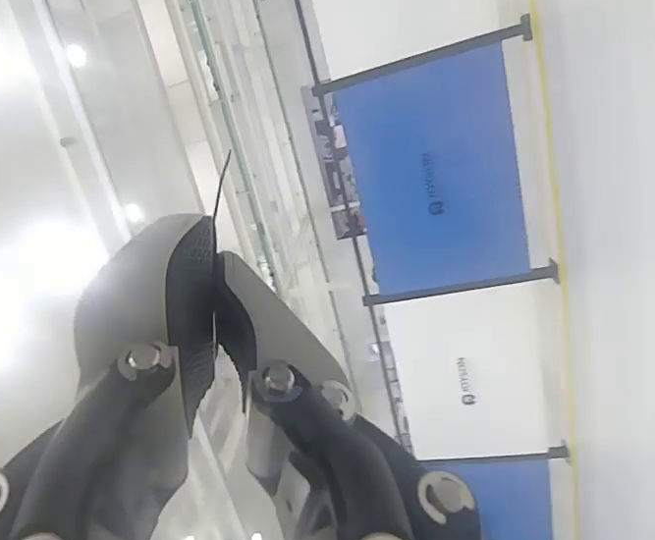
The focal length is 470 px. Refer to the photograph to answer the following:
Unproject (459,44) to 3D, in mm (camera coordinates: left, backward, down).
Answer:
(-731, -2803, -1265)

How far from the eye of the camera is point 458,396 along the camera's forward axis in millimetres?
3673

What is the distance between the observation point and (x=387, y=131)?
2.981 metres

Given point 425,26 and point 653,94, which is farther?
point 425,26

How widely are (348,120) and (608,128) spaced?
132.9cm

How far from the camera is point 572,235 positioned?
9.410 feet

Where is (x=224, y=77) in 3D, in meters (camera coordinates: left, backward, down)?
(1.321, -5.998, -2.539)

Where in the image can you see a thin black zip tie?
(221, 182)

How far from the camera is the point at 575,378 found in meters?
3.274

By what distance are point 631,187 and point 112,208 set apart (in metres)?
4.085

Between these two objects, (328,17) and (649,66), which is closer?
(649,66)

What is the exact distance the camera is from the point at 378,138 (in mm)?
2999

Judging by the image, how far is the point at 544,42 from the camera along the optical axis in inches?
102.34

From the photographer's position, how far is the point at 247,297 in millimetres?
109

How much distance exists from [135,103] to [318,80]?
3.434m

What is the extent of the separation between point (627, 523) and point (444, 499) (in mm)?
3453

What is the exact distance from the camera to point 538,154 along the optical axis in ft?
9.956

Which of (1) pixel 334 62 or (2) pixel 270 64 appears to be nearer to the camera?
(1) pixel 334 62
